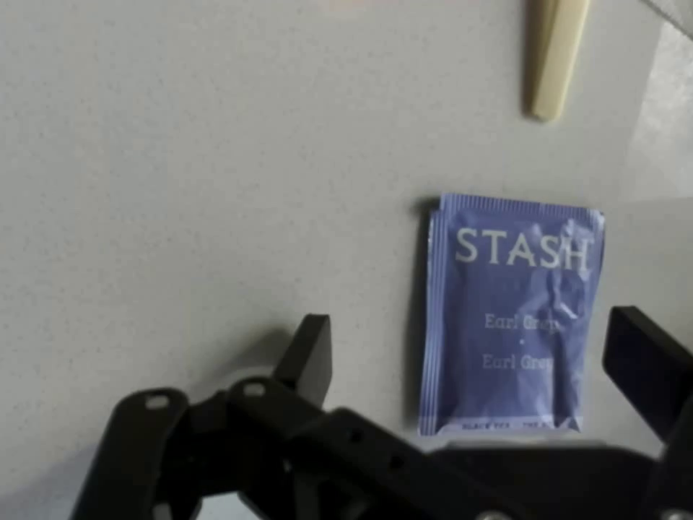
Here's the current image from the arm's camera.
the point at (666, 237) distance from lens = 19.1 centimetres
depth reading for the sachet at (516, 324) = 17.1 centimetres
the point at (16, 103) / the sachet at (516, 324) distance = 15.5 centimetres
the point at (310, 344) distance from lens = 13.4 centimetres
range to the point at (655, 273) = 19.1 centimetres
